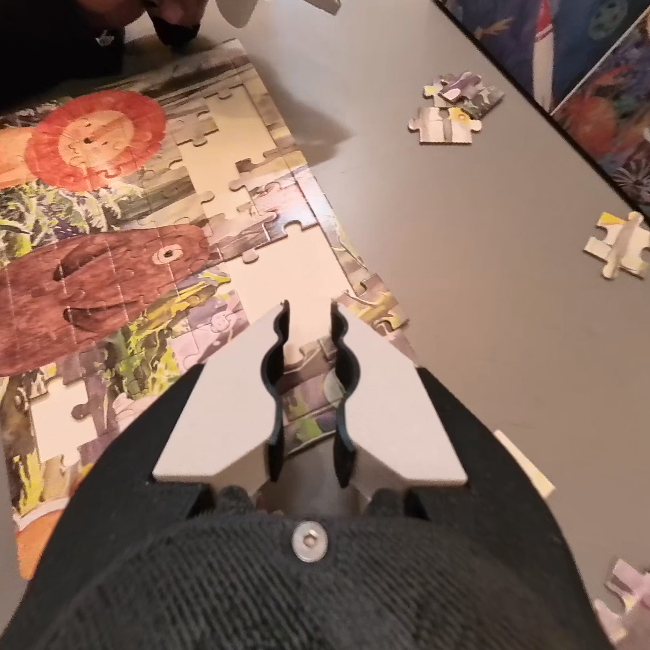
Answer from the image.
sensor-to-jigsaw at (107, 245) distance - 0.18 m
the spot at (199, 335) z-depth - 0.17 m
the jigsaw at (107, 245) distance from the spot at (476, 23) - 0.31 m
